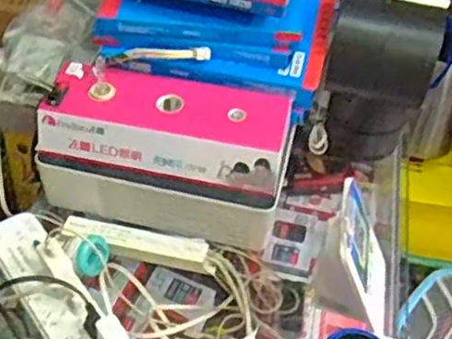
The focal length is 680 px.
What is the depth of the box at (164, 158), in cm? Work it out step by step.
Edges: (37, 126), (285, 176)
Physical size ≈ 32.3 cm
Size in pixels = sqrt((285 - 37)^2 + (176 - 126)^2) = 253 px
Distance = focal length * physical size / size in pixels = 680 * 32.3 / 253 = 86.8 cm
